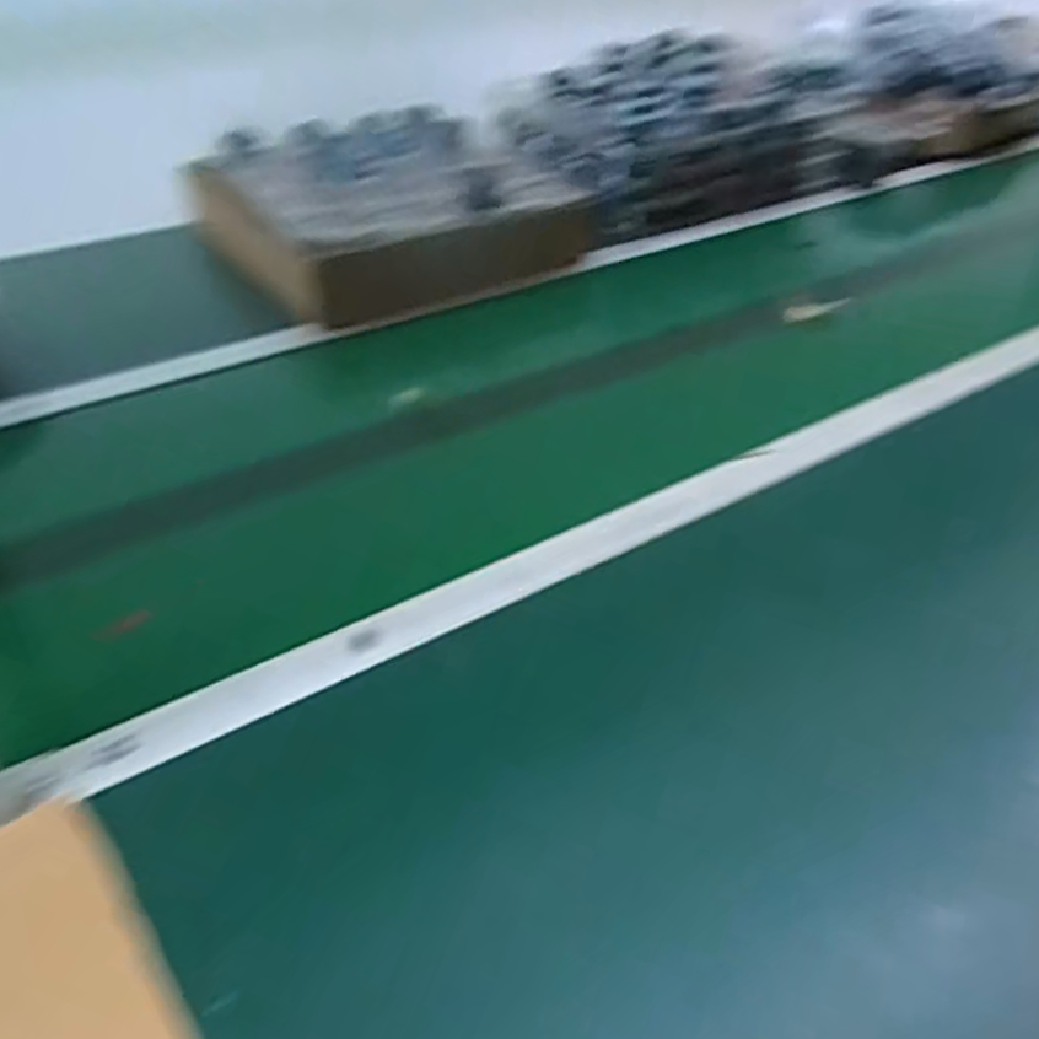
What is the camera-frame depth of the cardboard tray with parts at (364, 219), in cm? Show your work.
Edge pixels: (207, 244), (589, 196)
Physical size parallel to the image plane ≈ 49.4 cm
Size in pixels = √((589 − 207)² + (244 − 196)²) = 385 px
Focal length ≈ 840 px
Distance = focal length × physical size ÷ size in pixels = 840 × 49.4 ÷ 385 = 107.8 cm
